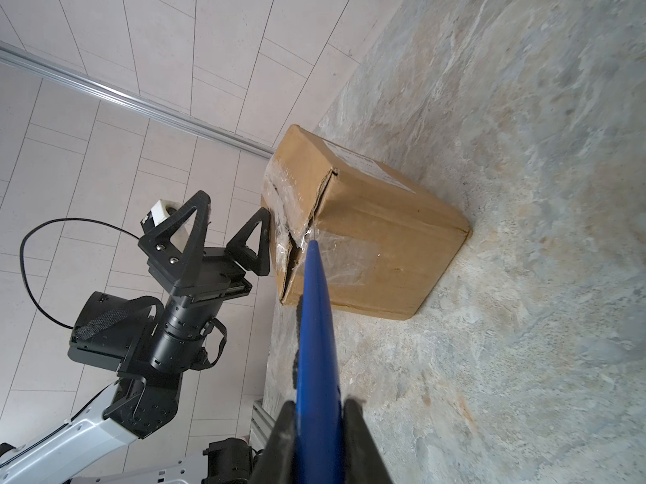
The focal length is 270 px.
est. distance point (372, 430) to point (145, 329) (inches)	11.6
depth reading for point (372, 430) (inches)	12.7
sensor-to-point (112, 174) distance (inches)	29.0
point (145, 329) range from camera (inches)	11.8
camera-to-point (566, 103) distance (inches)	8.9
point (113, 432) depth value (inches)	11.7
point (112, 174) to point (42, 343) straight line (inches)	16.7
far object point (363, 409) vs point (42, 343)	point (42, 343)
